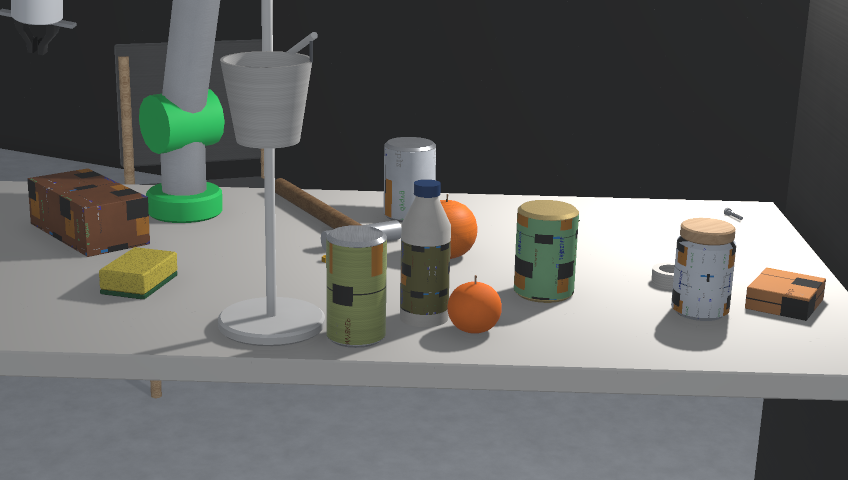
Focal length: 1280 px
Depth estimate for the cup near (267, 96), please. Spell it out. One hundred twenty-three centimetres
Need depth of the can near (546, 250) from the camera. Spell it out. One hundred fifty-two centimetres
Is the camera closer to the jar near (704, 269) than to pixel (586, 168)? Yes
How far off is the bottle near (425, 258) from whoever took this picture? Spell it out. One hundred forty-four centimetres
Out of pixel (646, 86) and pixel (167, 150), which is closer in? Pixel (167, 150)
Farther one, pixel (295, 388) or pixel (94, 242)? Pixel (295, 388)
